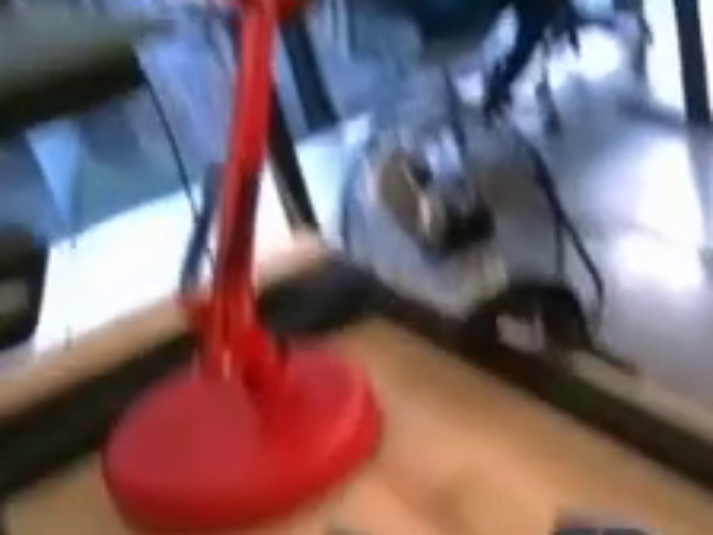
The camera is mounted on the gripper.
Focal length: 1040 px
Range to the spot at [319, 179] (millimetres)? roughly 2938 millimetres
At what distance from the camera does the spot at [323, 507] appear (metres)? roughly 0.500 metres
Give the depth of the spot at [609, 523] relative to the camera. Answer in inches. roughly 16.9 inches
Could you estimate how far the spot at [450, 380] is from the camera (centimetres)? roughly 57.4 centimetres
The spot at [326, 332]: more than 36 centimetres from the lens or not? yes
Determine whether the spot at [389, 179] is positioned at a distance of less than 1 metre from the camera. no
